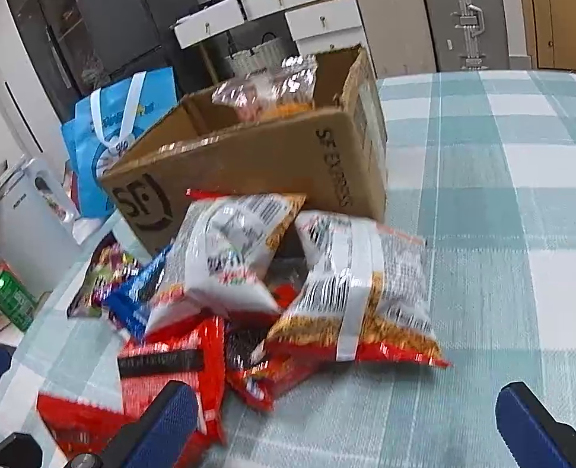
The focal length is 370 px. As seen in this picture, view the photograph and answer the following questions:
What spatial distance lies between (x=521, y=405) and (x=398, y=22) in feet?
6.358

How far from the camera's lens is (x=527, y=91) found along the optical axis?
0.390 meters

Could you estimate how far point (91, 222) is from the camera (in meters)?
0.772

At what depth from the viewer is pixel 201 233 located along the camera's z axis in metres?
0.184

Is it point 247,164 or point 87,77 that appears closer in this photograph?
point 247,164

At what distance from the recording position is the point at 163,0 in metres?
1.848

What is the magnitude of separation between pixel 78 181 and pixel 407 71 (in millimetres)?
1667

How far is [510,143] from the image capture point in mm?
299

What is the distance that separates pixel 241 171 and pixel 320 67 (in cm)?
16.0

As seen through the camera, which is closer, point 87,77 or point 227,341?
point 227,341

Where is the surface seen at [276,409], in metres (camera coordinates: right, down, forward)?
(-0.008, 0.091, 0.176)

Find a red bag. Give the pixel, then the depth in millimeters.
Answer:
[170,366], 175 millimeters

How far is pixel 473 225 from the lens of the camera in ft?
0.759

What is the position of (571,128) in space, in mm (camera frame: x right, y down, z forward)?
(295, -128, 293)

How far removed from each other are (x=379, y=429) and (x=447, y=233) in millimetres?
144

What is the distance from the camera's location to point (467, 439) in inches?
5.03

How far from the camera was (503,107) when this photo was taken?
369mm

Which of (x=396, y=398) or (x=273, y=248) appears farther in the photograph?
(x=273, y=248)
